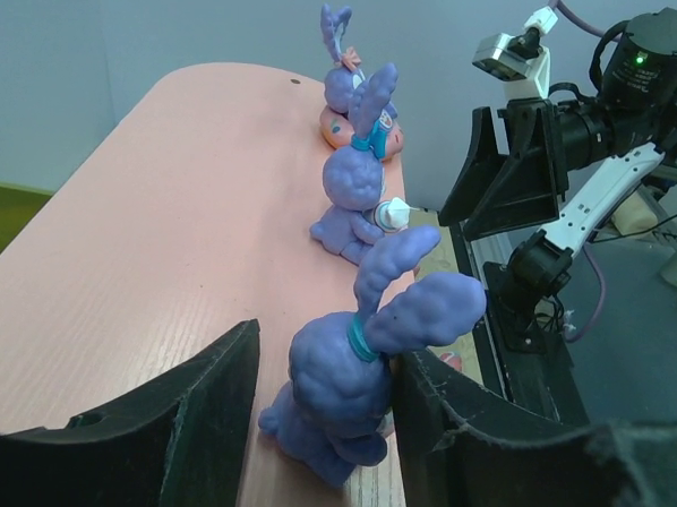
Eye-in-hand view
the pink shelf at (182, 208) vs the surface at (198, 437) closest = The surface at (198, 437)
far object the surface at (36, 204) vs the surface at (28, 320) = The surface at (36, 204)
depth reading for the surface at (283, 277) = 207 mm
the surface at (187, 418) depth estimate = 79 mm
